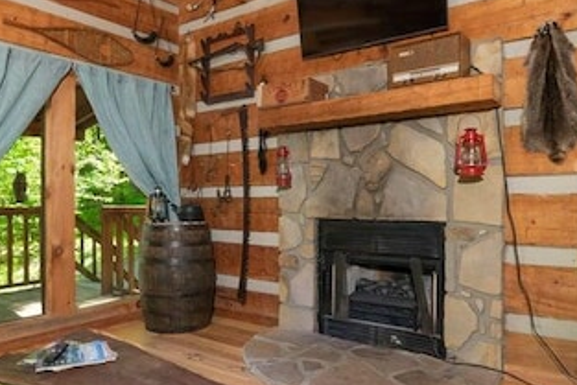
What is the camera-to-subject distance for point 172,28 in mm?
4162

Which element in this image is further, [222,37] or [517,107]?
[222,37]

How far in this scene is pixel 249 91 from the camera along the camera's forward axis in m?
3.72

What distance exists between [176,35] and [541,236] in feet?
10.9

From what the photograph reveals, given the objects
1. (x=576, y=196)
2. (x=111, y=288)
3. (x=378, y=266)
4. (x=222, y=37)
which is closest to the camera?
(x=576, y=196)

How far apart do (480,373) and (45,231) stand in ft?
9.61

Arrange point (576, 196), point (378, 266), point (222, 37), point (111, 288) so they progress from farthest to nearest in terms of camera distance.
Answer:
point (111, 288)
point (222, 37)
point (378, 266)
point (576, 196)

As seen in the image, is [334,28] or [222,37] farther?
[222,37]

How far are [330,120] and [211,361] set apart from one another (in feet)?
5.50

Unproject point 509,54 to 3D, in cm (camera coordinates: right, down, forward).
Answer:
(122, -77, 269)

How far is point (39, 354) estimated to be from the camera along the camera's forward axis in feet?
5.59

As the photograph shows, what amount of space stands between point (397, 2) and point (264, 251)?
197 centimetres

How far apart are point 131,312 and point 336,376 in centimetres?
208

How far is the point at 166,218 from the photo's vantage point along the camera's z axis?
3.71 meters

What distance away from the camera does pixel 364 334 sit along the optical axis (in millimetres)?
3035

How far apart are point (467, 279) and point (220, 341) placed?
1.64m

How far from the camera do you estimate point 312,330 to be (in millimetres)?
3224

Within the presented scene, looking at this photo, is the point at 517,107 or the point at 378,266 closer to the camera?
the point at 517,107

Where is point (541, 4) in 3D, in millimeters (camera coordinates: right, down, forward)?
(1339, -1008, 2608)

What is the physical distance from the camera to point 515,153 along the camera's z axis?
8.72 feet

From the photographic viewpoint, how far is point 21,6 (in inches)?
122

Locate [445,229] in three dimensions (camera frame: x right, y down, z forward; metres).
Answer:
(0.90, 0.22, 2.80)

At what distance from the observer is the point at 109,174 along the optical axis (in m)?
5.80
